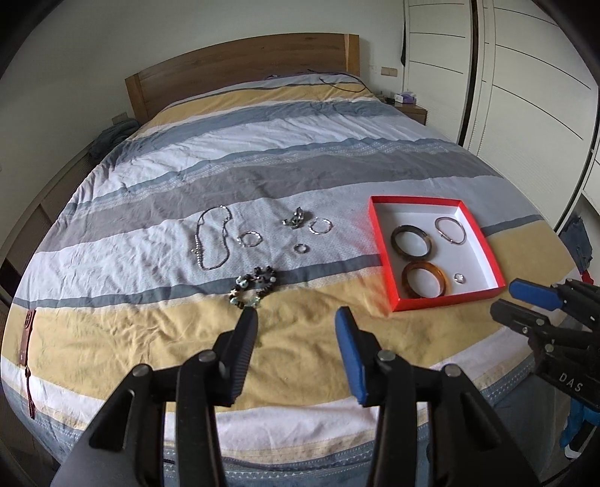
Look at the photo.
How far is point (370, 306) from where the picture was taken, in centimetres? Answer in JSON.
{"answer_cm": 29.6}
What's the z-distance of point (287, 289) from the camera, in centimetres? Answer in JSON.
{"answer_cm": 32.3}
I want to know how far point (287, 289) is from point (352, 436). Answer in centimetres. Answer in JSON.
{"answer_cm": 21.4}
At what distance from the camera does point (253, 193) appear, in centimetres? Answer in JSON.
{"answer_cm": 47.1}
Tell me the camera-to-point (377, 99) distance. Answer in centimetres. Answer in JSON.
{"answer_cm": 117.0}
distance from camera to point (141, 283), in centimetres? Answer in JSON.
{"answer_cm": 33.5}
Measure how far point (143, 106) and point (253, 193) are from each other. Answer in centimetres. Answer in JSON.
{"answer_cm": 174.3}
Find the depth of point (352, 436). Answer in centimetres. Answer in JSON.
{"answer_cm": 18.1}
